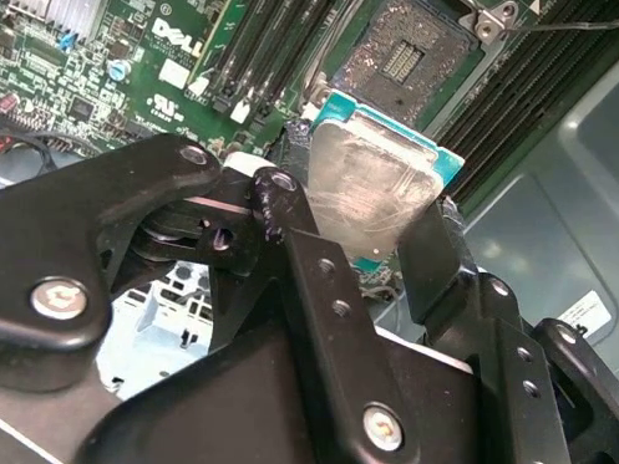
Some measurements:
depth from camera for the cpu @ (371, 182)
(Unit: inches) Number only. 5.7
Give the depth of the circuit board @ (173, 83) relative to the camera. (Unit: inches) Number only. 10.2
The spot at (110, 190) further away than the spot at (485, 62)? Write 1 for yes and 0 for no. 0
